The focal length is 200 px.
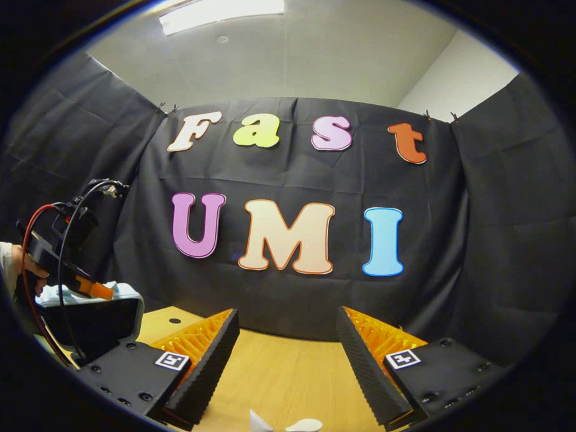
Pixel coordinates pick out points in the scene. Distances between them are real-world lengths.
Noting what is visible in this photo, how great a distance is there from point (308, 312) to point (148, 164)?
1.308m

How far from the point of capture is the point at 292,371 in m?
0.462

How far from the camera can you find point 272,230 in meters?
0.805

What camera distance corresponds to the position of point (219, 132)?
1.042 metres

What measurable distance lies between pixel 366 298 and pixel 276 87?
3.277 m

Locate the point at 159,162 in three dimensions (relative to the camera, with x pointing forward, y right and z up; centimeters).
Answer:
(101.2, -79.2, 37.9)

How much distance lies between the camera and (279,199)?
85.2 centimetres

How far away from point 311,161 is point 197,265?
0.767 metres

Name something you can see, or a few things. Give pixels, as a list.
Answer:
- suitcase (125,300)

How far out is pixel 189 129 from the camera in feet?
3.565

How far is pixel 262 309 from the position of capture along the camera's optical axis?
74.6cm

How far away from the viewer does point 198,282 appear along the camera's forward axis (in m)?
0.799

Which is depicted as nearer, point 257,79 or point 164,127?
point 164,127

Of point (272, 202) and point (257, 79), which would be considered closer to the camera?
point (272, 202)

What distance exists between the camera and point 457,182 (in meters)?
0.772

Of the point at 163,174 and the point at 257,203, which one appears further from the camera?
the point at 163,174

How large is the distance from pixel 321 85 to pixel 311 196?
2630 millimetres

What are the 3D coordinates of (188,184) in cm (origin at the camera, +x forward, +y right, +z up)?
(92.3, -50.9, 18.5)
